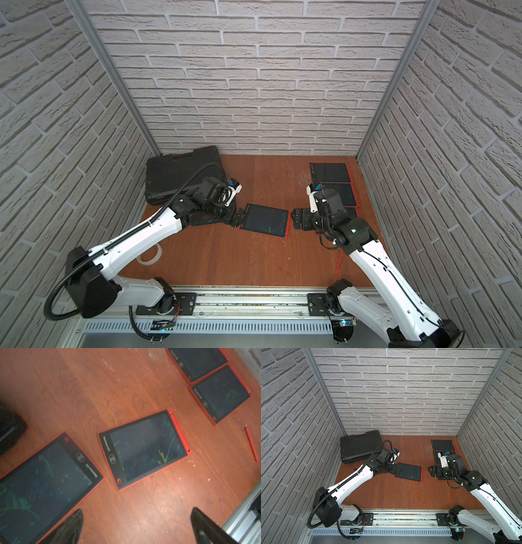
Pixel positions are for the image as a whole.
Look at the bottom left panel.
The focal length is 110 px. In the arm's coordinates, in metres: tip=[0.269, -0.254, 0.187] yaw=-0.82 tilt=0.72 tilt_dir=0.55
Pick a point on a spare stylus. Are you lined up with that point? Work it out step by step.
Spare stylus: at (251, 444)
Going straight down, the gripper lands at: (125, 489)
Error right in the picture ≈ 0.393 m
Error up in the picture ≈ 0.120 m
Picture right, in the arm's axes = (cos(yaw), sin(yaw)) = (cos(-0.82), sin(-0.82)) = (0.682, -0.731)
Picture up, in the arm's axes = (-sin(yaw), cos(yaw)) = (0.731, 0.682)
Move = error right * picture right + error up * picture up = 0.393 * (0.682, -0.731) + 0.120 * (0.731, 0.682) = (0.356, -0.205) m
Goal = tip + move = (0.269, -0.254) + (0.356, -0.205) = (0.625, -0.459) m
Distance to move = sqrt(0.356^2 + (-0.205)^2) = 0.411 m
Lined up (within 0.02 m)? 0.411 >= 0.02, so no
